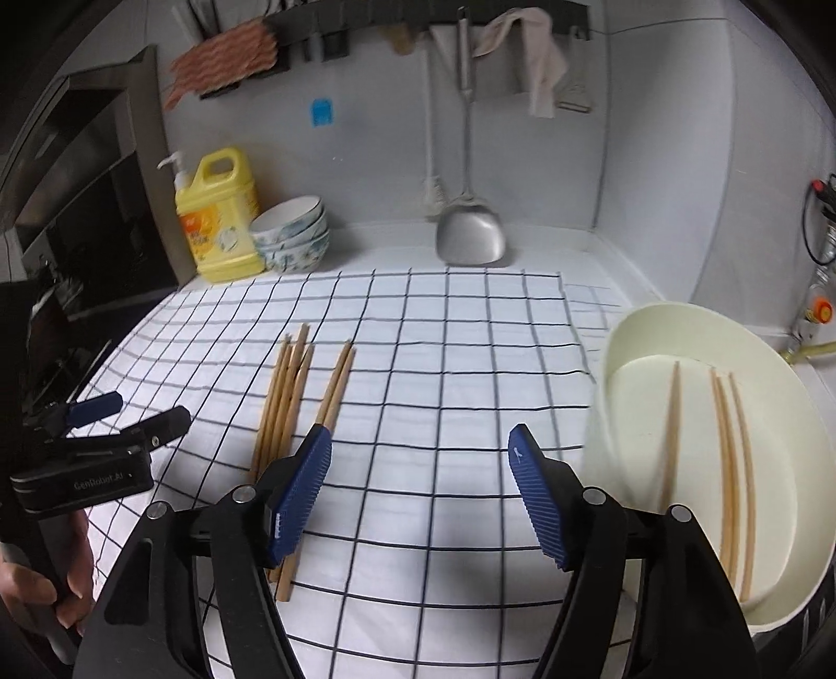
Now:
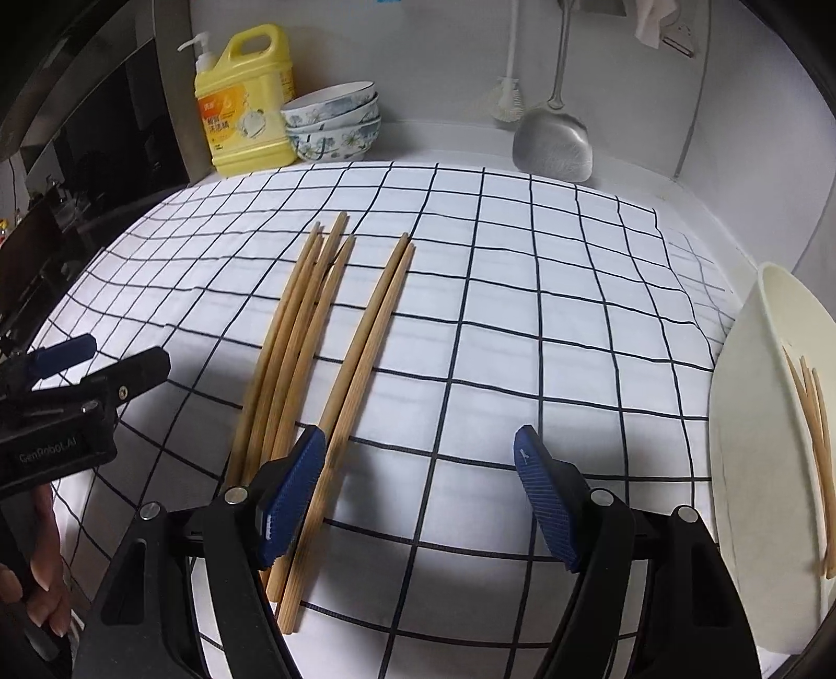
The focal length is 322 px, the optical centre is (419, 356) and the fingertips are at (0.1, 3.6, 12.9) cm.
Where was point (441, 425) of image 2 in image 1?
[370, 472]
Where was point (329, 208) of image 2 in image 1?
[294, 319]
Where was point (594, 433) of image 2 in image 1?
[477, 468]
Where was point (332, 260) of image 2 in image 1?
[298, 365]
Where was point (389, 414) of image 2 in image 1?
[340, 468]
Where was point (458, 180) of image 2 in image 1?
[390, 284]
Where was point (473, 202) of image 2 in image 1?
[400, 304]
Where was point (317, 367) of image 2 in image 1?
[293, 441]
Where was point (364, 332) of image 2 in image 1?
[321, 416]
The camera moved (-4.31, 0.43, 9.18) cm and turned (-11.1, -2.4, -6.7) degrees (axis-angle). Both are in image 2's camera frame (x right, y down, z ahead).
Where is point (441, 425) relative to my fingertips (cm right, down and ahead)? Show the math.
Same point in image 1: (370, 472)
Lens distortion: too large to triangulate
Depth by eye ~ 14.3 cm
Right of the camera = (x - centre x) * depth / focal length = (441 - 419) * 14.3 / 322 = 1.0 cm
Down from the camera = (y - centre y) * depth / focal length = (425 - 356) * 14.3 / 322 = 3.1 cm
Offset = (right, down, depth) - fingertips = (1.0, 3.1, 14.3) - (0.1, 3.6, 12.9) = (0.9, -0.5, 1.4) cm
Between the fingers? maybe
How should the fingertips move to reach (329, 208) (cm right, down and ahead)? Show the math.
Same point in image 1: (294, 319)
Lens distortion: too large to triangulate
Depth by eye ~ 26.5 cm
Right of the camera ~ -8.3 cm
Down from the camera ~ -13.6 cm
Offset = (right, down, depth) - fingertips = (-8.3, -13.6, 26.5) - (0.1, 3.6, 12.9) = (-8.4, -17.2, 13.6) cm
Between the fingers? no
